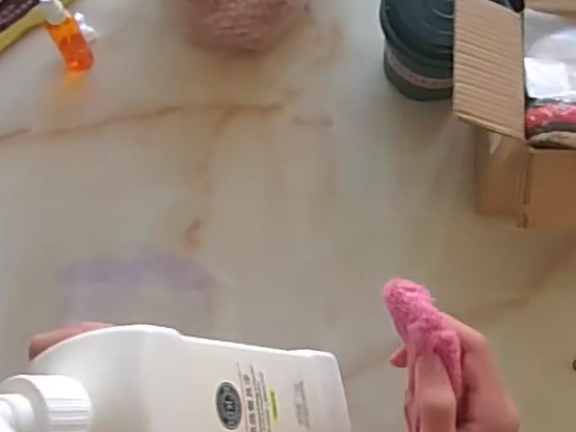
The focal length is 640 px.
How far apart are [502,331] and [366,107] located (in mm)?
321

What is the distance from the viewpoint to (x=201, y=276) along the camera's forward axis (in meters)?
0.738

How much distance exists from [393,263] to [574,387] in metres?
0.237

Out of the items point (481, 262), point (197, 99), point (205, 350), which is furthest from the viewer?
point (197, 99)

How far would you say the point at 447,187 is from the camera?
0.777 metres

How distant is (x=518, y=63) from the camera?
62.4 cm

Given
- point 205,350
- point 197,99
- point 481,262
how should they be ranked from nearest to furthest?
point 205,350
point 481,262
point 197,99

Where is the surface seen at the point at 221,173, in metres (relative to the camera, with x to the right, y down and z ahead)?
(-0.079, -0.051, 0.780)

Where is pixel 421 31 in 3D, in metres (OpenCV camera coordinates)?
(0.149, -0.205, 0.707)

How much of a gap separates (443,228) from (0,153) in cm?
54.7

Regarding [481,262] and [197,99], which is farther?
[197,99]

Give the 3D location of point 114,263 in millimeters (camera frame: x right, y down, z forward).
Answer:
(-193, 53, 732)

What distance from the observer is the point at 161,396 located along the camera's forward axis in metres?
0.285

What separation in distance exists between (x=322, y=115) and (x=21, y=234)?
0.396 metres

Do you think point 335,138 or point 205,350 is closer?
point 205,350

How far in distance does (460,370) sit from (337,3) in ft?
2.039

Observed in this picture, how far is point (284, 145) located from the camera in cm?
79.3

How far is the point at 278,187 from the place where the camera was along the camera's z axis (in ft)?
2.528

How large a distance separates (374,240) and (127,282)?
0.285 m

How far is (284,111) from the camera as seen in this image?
2.655 ft

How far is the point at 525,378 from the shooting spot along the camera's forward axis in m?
0.696

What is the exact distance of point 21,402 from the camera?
25.9cm
